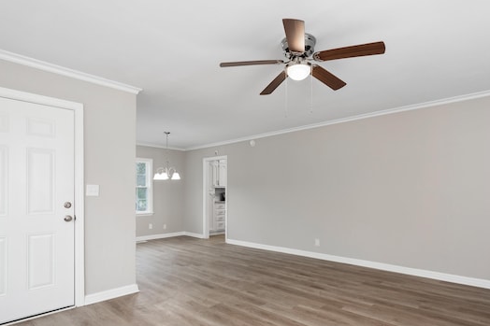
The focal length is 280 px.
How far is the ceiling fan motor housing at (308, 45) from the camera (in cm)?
240.9
